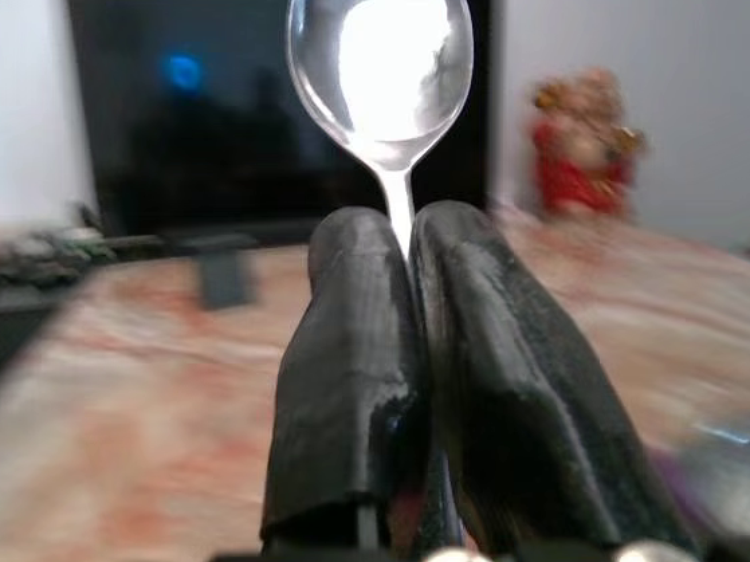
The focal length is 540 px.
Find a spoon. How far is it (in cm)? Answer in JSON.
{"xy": [379, 44], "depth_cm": 11.2}
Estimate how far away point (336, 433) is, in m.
0.065
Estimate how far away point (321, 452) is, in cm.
6.4
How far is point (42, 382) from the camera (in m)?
0.486
